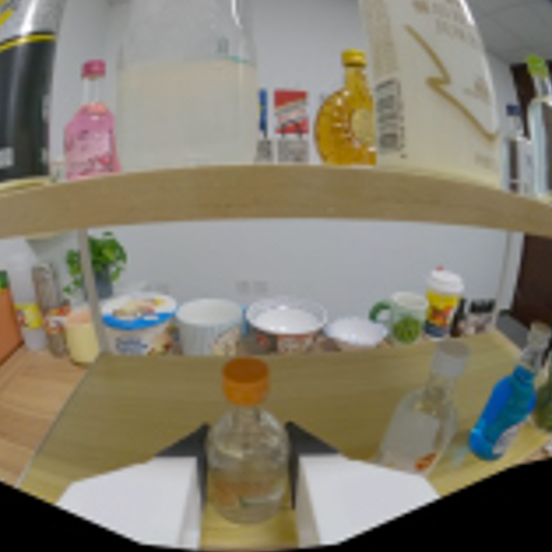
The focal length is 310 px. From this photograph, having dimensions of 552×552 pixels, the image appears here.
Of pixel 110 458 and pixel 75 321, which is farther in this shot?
pixel 75 321

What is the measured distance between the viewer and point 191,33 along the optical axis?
0.204ft

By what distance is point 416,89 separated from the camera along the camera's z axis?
75 millimetres

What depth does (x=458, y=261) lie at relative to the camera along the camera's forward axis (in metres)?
2.171

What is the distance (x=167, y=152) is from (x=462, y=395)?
28.4cm

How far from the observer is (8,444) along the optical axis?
25.9 cm

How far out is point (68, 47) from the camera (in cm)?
98.3

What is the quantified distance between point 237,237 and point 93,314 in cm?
167.0

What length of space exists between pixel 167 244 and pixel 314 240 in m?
0.949

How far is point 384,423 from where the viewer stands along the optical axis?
20.3cm

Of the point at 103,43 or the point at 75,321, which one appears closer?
the point at 75,321

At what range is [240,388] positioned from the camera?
10.6cm

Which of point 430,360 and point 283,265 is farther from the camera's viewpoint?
point 283,265

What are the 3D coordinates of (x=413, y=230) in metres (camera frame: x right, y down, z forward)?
(0.991, -0.325, 2.037)

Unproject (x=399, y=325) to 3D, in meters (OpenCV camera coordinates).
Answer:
(0.256, 0.100, 0.594)

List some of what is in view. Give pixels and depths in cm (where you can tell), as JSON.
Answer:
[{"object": "wooden shelf", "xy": [251, 198], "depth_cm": 5.9}, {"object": "small clear bottle", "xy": [247, 455]}, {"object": "milk jar", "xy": [195, 43], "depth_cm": 6.4}]

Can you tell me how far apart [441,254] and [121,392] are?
238.7cm

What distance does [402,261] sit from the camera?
2099 millimetres
